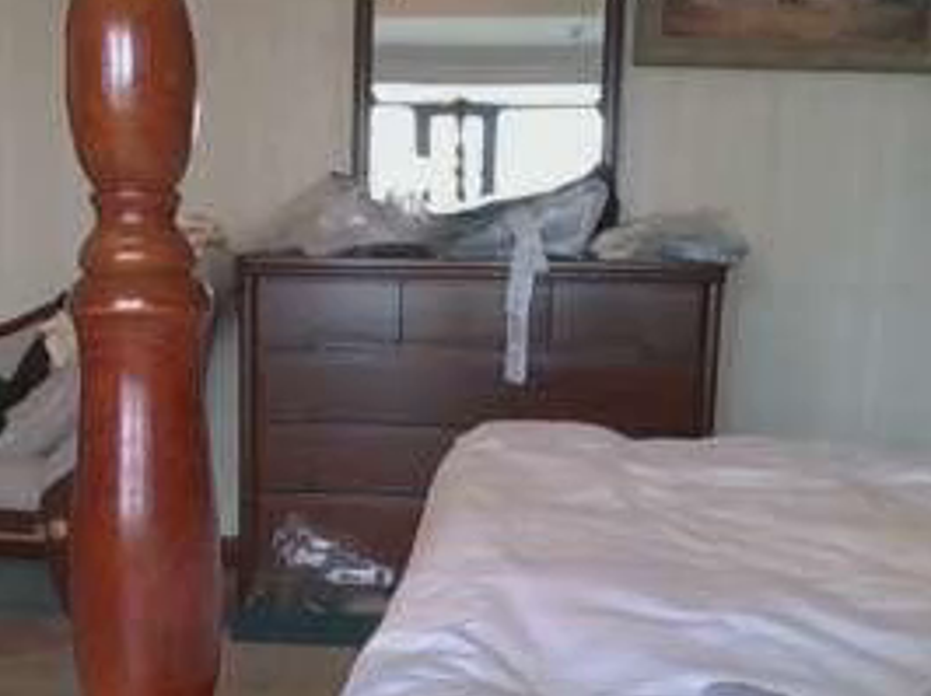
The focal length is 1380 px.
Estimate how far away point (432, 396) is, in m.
3.38
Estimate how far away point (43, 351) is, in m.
3.59
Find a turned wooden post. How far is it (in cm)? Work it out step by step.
Location: (131, 365)
Edge pixels: (79, 346), (209, 340)
Span in pixels = √((209 − 79)² + (346 − 340)²) = 130 px
Real span ≈ 7.9 cm
Depth = focal length × real span ÷ span in pixels = 1380 × 7.9 ÷ 130 = 83.9 cm
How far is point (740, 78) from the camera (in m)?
3.62
